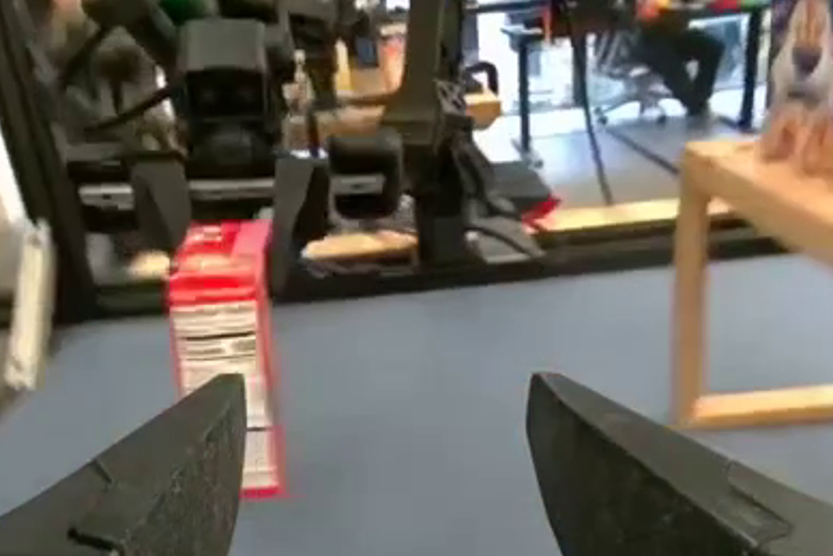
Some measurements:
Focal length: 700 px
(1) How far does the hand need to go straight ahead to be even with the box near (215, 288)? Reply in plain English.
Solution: Measured along the approach axis, the fingertips are short of the box near (215, 288) by 17.9 cm.
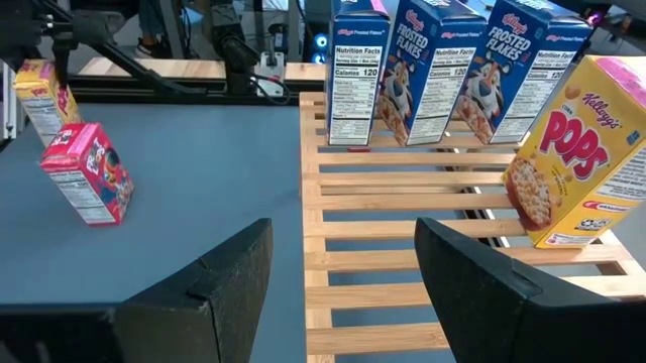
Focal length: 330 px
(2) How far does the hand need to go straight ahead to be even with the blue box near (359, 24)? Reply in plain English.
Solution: Measured along the approach axis, the fingertips are short of the blue box near (359, 24) by 16.7 cm.
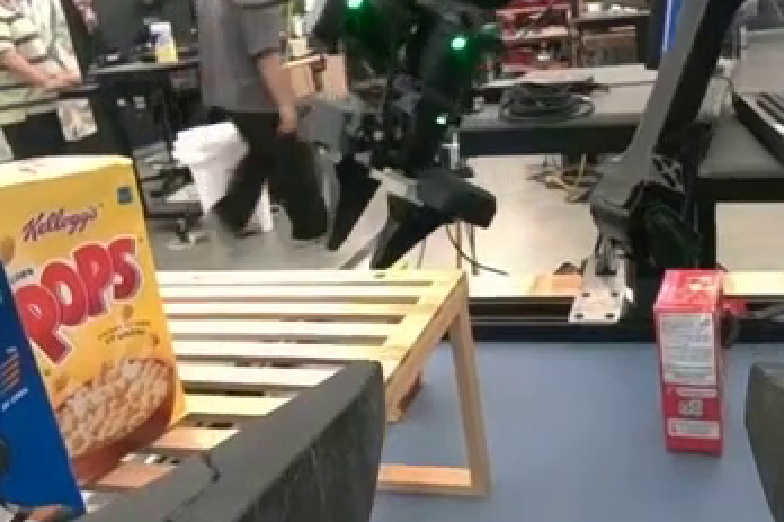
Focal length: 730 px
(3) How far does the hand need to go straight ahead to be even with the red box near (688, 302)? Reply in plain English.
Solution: Measured along the approach axis, the fingertips are short of the red box near (688, 302) by 36.6 cm.
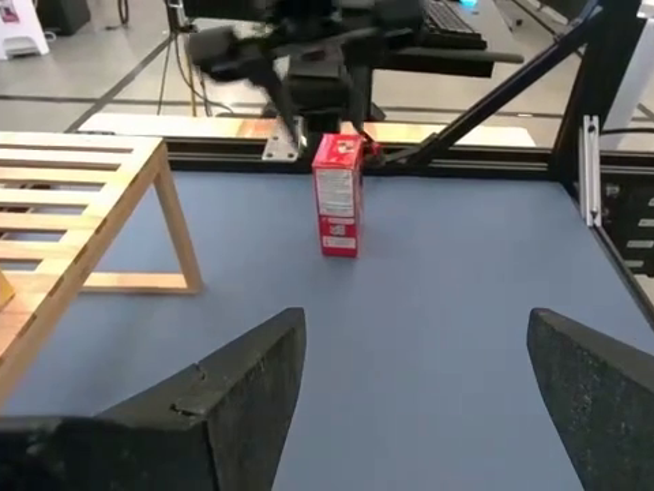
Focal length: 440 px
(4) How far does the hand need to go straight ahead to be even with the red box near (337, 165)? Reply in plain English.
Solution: Measured along the approach axis, the fingertips are short of the red box near (337, 165) by 33.8 cm.
